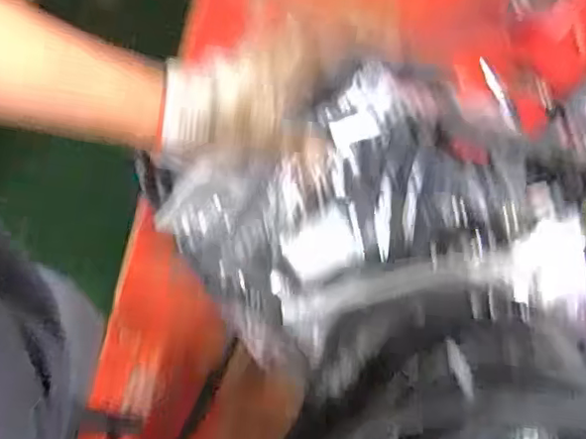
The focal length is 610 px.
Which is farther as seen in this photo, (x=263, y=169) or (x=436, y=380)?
(x=263, y=169)

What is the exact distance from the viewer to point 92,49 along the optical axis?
435 millimetres

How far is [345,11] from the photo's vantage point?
0.93 m

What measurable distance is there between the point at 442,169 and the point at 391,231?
86 millimetres

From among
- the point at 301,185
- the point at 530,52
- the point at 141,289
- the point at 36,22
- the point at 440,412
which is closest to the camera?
the point at 36,22

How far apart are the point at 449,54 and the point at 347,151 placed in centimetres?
38.0

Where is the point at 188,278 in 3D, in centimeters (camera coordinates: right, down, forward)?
(-12.7, 7.2, 73.6)

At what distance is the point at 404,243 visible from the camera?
636 millimetres

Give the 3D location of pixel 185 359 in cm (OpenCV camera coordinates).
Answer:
(-12.4, 16.1, 70.1)

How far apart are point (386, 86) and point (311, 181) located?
0.425ft

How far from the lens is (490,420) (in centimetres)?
50.9

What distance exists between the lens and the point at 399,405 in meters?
0.51

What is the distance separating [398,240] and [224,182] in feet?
0.64

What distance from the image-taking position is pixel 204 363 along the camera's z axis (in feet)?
2.30

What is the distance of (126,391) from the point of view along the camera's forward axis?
677 mm

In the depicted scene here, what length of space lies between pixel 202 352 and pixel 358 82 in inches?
13.82

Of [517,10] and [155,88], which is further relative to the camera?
[517,10]

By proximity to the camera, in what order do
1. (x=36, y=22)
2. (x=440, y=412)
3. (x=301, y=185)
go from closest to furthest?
(x=36, y=22) < (x=440, y=412) < (x=301, y=185)

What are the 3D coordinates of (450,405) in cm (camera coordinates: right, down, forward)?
(12.7, 15.0, 50.6)

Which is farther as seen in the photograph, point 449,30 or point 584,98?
point 449,30

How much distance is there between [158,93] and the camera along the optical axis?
447 mm

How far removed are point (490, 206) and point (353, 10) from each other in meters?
0.44

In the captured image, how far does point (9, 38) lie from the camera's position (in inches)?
16.00
